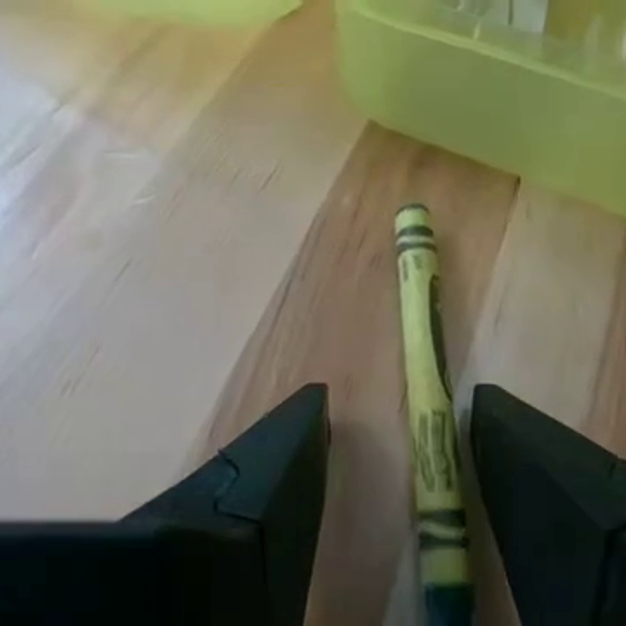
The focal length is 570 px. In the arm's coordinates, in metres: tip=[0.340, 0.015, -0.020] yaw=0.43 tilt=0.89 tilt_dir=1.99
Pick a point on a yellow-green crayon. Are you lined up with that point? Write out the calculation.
Yellow-green crayon: at (425, 393)
Where the gripper would land if lowered straight down: (407, 415)
Gap right in the image ≈ 0.002 m
Gap up in the image ≈ -0.001 m
Image right, in the arm's axes = (cos(yaw), sin(yaw)) = (cos(0.43), sin(0.43)) = (0.909, 0.417)
Image up, in the arm's axes = (-sin(yaw), cos(yaw)) = (-0.417, 0.909)
Move = gap right · image right + gap up · image up = 0.002 · (0.909, 0.417) + (-0.001) · (-0.417, 0.909) = (0.002, 0.000) m
Goal = tip + move = (0.340, 0.015) + (0.002, 0.000) = (0.342, 0.015) m
Distance to move = √(0.002² + 0.000²) = 0.002 m
Lined up (within 0.02 m)? 0.002 < 0.02, so yes
